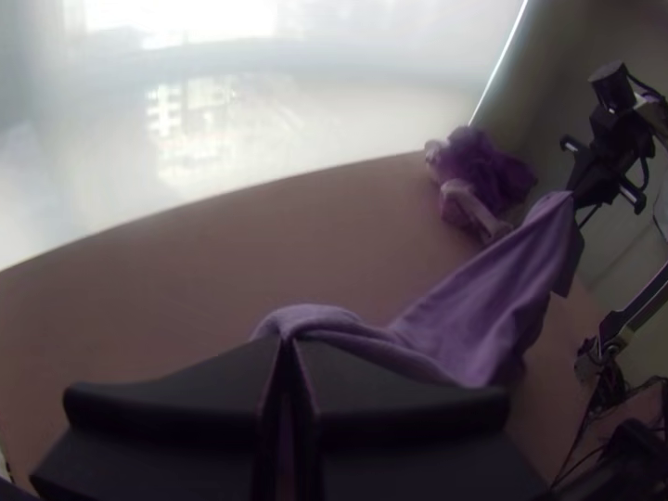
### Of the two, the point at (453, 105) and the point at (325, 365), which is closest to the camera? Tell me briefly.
Going with the point at (325, 365).

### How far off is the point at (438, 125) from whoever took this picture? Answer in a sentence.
The depth is 106.5cm.

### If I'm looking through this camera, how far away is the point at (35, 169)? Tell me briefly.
Roughly 37.2cm.

